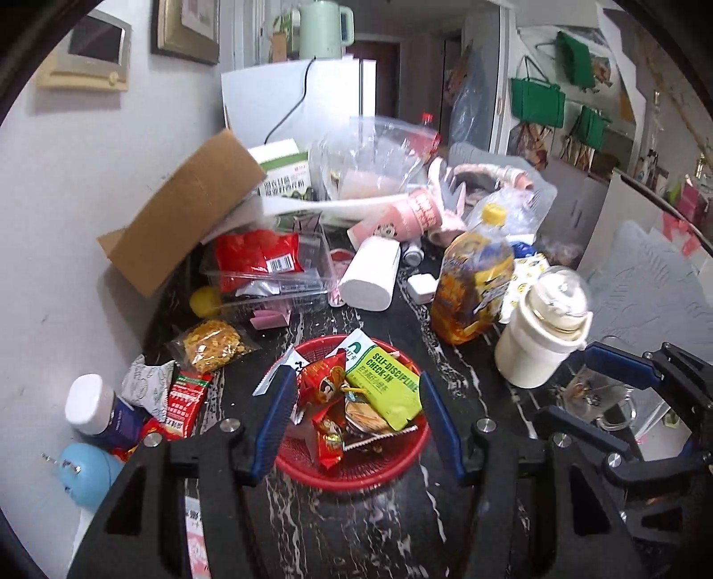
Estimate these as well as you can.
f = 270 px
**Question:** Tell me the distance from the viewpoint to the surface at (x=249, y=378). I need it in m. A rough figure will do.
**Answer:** 0.34 m

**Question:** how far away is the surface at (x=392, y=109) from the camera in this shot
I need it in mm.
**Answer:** 3007 mm

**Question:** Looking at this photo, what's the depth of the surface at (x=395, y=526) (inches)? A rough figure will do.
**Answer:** 8 in

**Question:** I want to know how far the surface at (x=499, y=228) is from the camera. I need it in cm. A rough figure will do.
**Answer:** 29 cm

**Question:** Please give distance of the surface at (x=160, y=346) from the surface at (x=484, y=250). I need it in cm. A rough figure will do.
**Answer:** 50 cm

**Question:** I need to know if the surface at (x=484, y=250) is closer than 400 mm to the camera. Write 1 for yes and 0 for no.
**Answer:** 1

